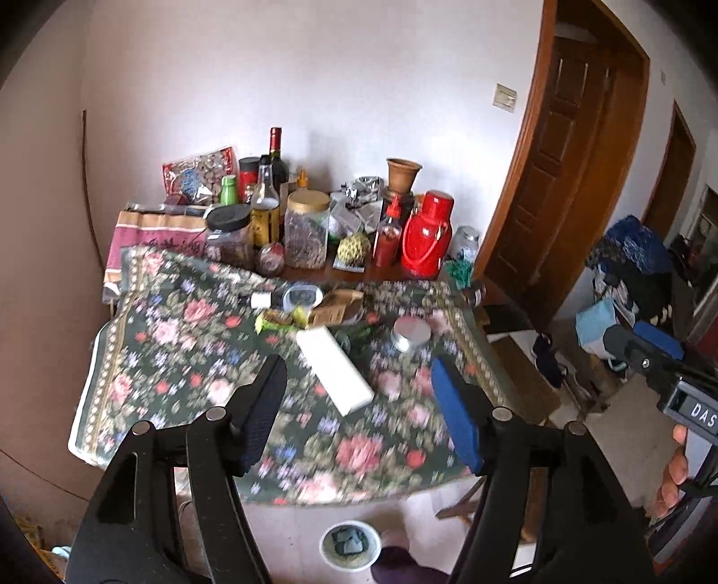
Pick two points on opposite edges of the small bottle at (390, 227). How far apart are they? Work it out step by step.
Real span ≈ 16.9 cm
Edge pixels: (383, 267), (396, 196)
Span in the image = √((396 - 383)² + (267 - 196)²) = 72 px
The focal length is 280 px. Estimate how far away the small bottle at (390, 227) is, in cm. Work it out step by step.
Depth = focal length × real span / span in the image = 280 × 16.9 / 72 = 65.7 cm
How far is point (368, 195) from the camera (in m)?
0.80
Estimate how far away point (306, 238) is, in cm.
57.4
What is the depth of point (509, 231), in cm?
175.8
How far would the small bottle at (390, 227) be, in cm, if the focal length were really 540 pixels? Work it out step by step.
Depth = focal length × real span / span in the image = 540 × 16.9 / 72 = 126.8 cm
